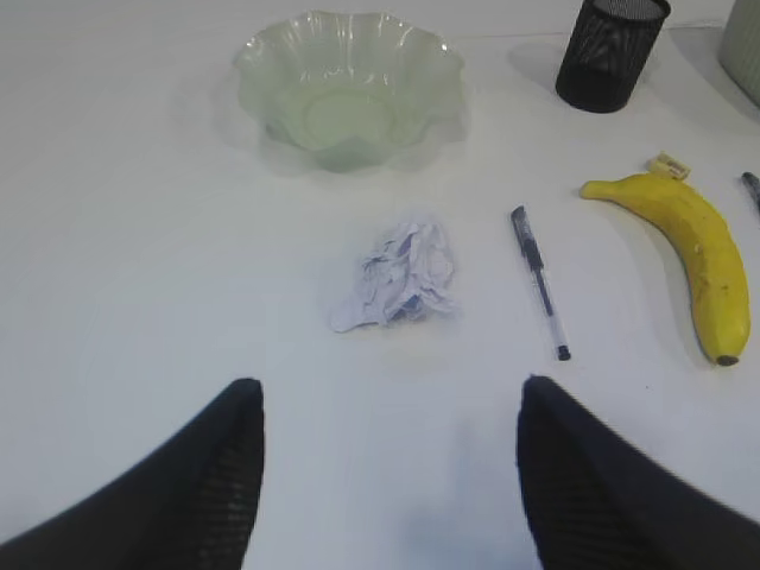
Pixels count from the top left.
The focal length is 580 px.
<question>sideways move needed to align with the waste paper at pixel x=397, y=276 (inches)?</question>
<answer>right 0.3 inches</answer>
<question>How far does the arm still need to advance before the fingertips are even with the waste paper (inches)?</question>
<answer>around 11.8 inches</answer>
